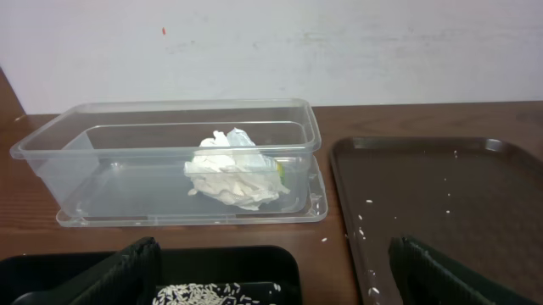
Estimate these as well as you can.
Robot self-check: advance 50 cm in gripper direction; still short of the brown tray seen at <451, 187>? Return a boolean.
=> False
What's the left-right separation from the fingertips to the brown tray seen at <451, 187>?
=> 0.24 m right
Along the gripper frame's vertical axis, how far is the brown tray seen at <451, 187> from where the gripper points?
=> 0.13 m down
